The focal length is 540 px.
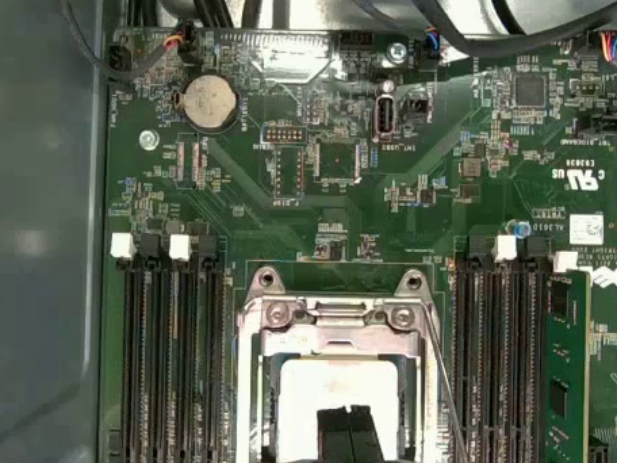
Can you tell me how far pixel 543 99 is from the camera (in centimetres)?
20.2

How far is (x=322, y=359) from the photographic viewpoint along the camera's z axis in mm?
193

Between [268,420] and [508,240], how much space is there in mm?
111

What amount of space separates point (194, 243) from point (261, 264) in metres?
0.027

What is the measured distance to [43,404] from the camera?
17.4 cm

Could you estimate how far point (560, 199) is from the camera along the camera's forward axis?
203mm

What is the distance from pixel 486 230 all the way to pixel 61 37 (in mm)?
163

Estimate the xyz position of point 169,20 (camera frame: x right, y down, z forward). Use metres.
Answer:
(-0.054, -0.082, 0.208)

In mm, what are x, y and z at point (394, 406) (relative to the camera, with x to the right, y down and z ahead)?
(31, 63, 196)

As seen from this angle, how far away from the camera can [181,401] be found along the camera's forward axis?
0.666ft

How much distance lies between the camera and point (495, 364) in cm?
20.1

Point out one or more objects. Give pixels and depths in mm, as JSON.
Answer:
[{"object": "socket", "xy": [330, 314], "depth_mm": 195}, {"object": "chip", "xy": [336, 381], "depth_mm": 193}]

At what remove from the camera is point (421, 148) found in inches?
7.95

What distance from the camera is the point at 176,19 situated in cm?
20.7

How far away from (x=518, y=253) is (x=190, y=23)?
6.00 inches
